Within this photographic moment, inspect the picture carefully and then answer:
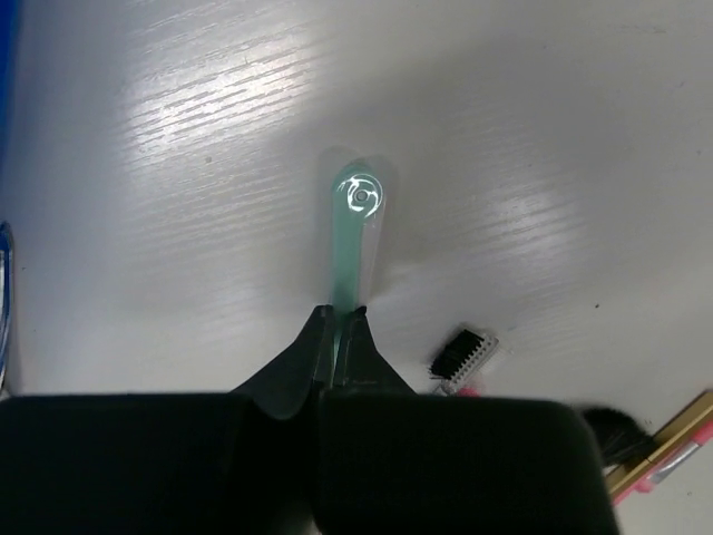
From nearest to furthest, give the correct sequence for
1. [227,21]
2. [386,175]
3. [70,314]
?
[227,21] < [386,175] < [70,314]

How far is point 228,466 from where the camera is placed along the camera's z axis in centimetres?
3.8

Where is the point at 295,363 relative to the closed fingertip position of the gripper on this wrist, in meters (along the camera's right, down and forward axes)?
(-0.007, 0.003, -0.054)

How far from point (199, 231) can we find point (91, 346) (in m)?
0.069

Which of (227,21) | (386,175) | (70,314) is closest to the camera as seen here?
(227,21)

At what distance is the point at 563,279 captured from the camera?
0.499 feet

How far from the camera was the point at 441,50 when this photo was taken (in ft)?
0.384

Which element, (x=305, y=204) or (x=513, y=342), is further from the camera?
(x=513, y=342)

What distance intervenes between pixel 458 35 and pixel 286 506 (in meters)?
0.116

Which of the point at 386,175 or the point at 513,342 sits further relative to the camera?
the point at 513,342

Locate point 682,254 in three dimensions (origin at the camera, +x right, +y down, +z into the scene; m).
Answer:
(0.111, -0.006, 0.148)

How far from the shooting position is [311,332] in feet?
0.387

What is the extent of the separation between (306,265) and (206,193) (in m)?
0.039

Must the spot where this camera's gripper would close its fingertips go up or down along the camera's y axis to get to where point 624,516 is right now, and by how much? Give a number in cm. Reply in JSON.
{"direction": "down", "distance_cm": 10.9}

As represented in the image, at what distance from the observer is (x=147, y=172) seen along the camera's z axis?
13.2 centimetres

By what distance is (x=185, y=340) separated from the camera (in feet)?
0.538

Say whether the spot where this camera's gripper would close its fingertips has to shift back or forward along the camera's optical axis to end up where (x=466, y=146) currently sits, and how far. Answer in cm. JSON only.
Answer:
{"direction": "back", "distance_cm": 2.0}

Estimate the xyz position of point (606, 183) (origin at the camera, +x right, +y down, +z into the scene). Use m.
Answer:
(0.078, -0.028, 0.135)

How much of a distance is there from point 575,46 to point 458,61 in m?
0.031

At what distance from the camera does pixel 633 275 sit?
0.498ft

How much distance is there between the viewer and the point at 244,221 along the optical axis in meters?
0.140

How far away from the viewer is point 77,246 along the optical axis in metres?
0.144

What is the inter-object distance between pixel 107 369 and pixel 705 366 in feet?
0.778

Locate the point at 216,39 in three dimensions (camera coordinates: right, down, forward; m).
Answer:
(-0.037, -0.062, 0.115)

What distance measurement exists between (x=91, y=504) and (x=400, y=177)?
118 mm

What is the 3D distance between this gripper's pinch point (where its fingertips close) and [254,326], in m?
0.034
